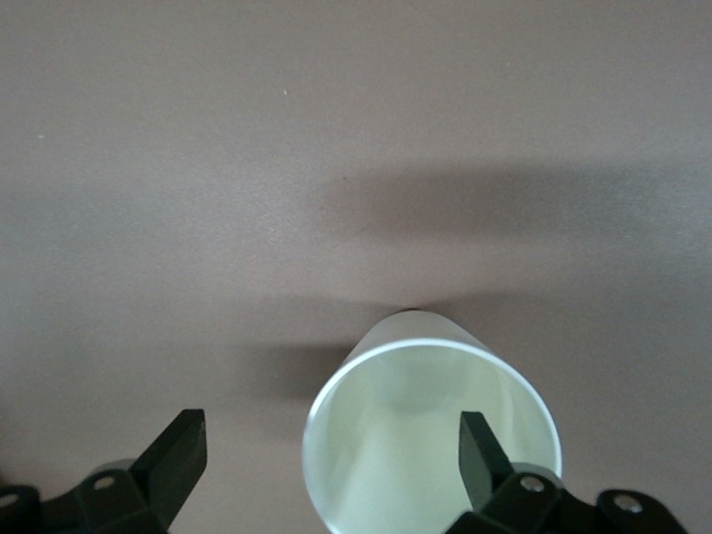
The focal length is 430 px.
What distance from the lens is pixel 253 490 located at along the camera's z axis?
0.227m

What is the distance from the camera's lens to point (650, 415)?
20.5 centimetres

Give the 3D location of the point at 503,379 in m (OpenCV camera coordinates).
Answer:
(0.058, 0.043, 0.173)

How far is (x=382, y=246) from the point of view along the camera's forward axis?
20.4 centimetres

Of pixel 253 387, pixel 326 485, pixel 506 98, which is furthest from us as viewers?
pixel 253 387

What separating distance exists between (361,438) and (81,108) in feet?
0.662

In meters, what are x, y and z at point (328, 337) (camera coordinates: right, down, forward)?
(-0.015, 0.032, 0.212)

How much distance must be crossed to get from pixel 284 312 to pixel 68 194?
122 millimetres

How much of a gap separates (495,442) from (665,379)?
129 millimetres

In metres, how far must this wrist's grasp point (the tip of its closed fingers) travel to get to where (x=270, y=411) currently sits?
0.066

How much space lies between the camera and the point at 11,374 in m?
0.229

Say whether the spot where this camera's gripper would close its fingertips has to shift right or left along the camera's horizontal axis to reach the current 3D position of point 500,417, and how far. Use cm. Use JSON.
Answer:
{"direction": "right", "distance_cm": 6.7}

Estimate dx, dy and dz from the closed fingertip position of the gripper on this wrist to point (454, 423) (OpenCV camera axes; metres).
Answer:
(0.054, 0.008, 0.034)

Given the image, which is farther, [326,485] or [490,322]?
[490,322]

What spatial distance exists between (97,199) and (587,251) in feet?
0.775

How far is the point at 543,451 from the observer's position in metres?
0.136

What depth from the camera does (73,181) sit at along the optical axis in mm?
211

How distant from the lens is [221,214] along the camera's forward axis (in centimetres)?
20.7

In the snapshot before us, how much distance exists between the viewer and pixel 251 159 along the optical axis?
7.98 inches

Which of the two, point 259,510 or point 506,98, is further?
point 259,510

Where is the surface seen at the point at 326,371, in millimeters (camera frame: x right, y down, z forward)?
(-16, 49, 215)

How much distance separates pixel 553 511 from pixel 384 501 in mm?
71

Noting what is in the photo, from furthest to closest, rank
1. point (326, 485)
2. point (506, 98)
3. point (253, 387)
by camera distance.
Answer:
point (253, 387) > point (506, 98) > point (326, 485)

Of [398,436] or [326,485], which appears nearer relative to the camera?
[326,485]

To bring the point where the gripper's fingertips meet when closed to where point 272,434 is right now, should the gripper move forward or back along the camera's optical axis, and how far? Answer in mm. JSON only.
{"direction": "forward", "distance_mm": 58}

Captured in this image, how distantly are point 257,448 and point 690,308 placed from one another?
0.220 metres

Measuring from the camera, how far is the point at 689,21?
0.592 ft
